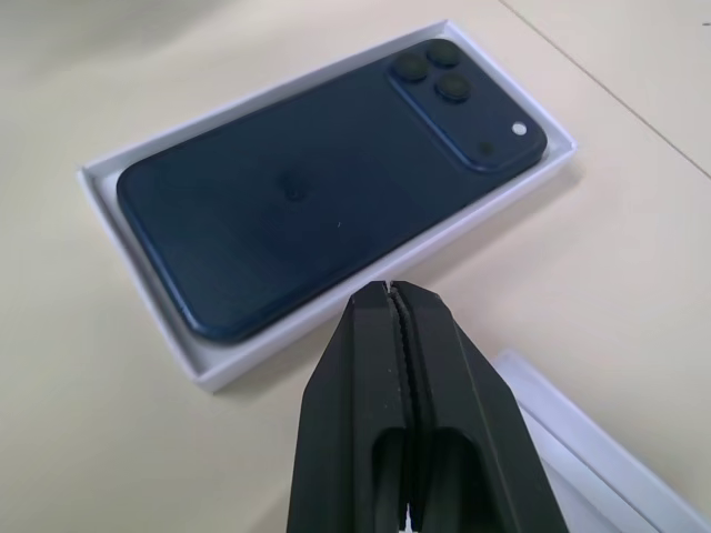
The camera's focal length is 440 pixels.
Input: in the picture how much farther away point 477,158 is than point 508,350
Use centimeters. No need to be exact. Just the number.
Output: 2
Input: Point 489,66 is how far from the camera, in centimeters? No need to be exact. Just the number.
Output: 20
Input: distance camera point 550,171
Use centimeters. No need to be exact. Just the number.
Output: 18
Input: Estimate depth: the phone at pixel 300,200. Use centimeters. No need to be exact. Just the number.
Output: 16
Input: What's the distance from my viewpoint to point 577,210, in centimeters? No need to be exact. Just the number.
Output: 18
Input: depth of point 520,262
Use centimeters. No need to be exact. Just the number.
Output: 17
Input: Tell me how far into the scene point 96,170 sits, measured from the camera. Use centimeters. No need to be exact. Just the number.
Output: 16
